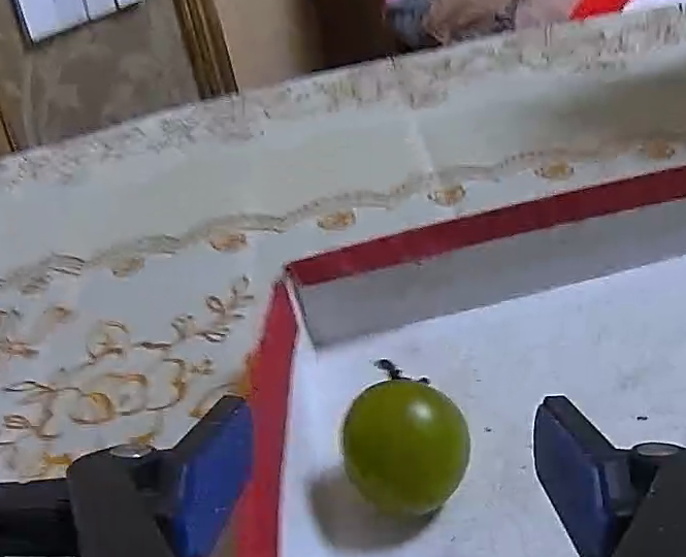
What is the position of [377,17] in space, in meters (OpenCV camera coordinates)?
(0.049, -0.397, 1.129)

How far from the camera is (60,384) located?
29.3cm

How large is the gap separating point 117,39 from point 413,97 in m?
0.576

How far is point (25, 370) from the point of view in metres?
0.305

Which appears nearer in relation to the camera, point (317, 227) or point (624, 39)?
point (317, 227)

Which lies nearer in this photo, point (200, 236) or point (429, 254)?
point (429, 254)

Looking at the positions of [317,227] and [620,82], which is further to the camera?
[620,82]

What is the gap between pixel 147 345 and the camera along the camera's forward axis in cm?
30.4

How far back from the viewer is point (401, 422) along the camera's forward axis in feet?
0.583

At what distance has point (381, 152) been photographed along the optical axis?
423mm

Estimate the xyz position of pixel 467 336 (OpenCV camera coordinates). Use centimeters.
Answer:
(4.2, 2.0, 25.9)

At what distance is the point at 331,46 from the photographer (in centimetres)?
122.5

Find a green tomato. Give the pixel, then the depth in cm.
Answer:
(405, 447), 17.8 cm

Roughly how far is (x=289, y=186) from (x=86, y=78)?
607mm

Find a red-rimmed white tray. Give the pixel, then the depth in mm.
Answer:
[610,201], 260 mm

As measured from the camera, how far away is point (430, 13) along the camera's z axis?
1.058m

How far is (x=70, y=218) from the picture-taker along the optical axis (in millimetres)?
440

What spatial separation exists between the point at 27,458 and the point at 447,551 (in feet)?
0.505
